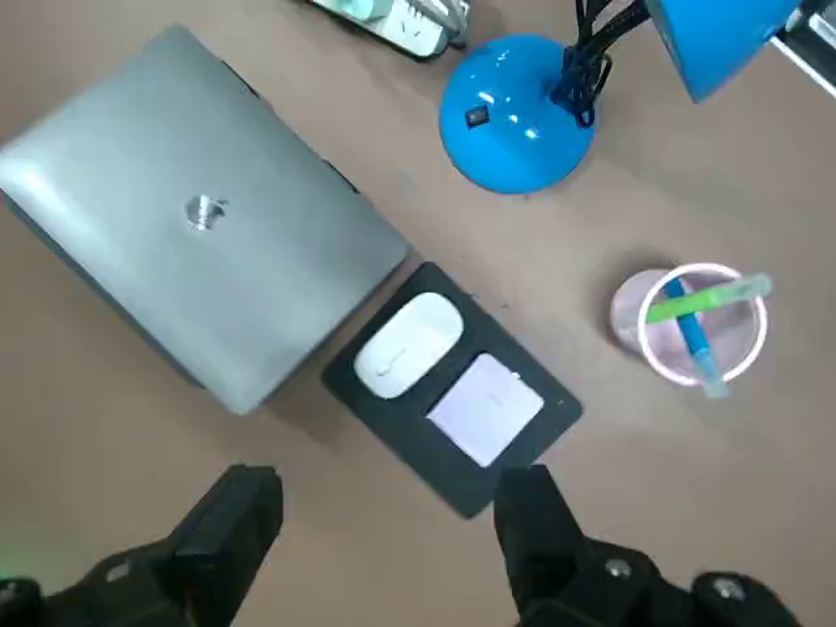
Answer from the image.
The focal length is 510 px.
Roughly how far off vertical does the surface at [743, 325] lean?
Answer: 9°
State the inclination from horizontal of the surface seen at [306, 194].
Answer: 20°
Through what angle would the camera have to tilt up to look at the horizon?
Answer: 81°
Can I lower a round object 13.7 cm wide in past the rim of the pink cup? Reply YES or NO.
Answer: NO
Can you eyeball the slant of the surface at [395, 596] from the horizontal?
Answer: 0°
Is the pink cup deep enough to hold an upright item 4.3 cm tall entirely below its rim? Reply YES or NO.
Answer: YES
